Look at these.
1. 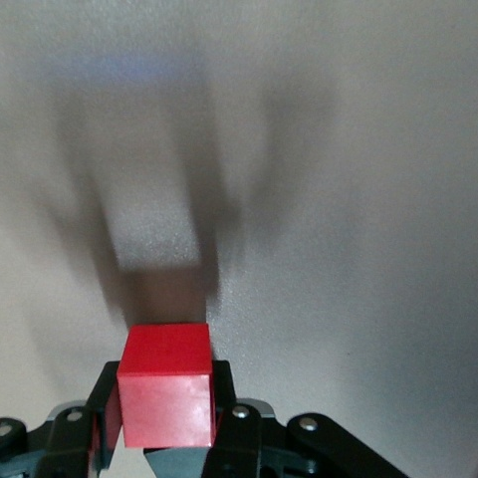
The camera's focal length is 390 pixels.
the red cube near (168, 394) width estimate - 34 mm.
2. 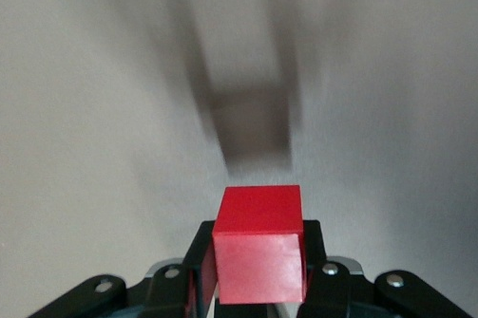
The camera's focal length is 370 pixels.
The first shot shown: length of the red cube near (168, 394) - 48 mm.
